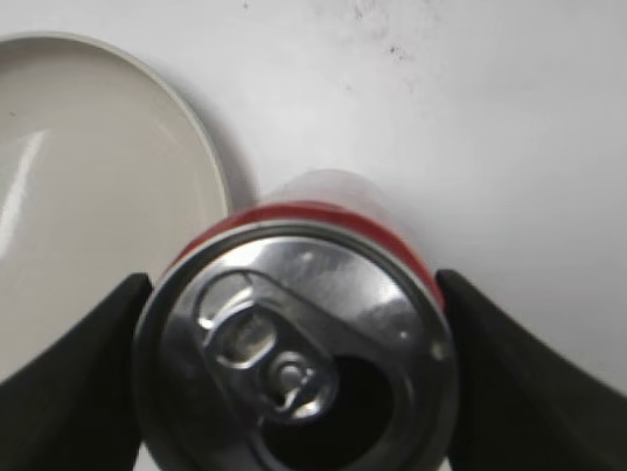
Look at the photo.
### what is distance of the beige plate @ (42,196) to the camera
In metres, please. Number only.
0.312

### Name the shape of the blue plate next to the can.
The plate is beige, not blue; it's round.

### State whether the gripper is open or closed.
Partly open, with its fingers around a can.

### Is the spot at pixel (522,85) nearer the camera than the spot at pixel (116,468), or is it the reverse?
spot at pixel (116,468)

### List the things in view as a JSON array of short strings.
["can", "plate", "white surface", "gripper fingers"]

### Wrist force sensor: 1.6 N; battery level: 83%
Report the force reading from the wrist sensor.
The wrist force sensor reads 1.6 N.

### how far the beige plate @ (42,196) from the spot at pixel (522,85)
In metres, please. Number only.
0.256

